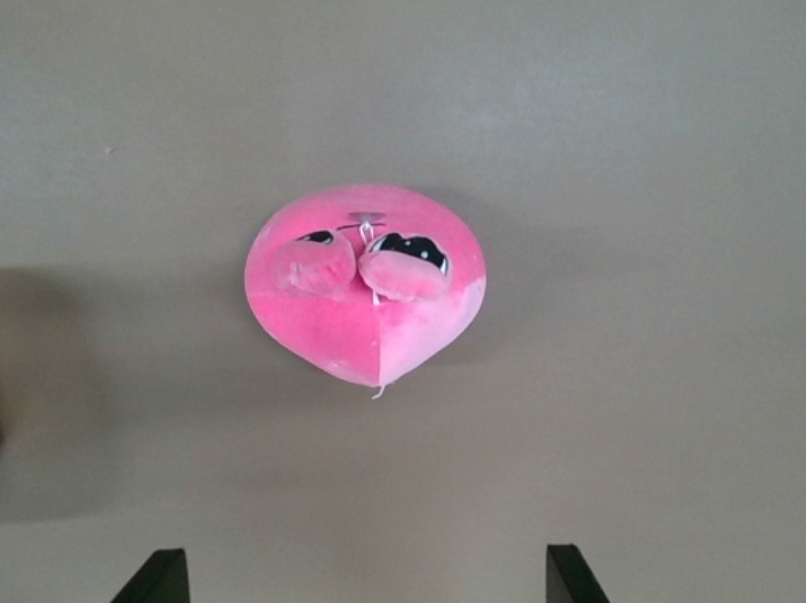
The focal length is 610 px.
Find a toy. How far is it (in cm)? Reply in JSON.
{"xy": [364, 276], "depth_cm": 36.9}
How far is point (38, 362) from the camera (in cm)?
56.9
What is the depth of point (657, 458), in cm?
58.9
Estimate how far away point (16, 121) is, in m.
0.513
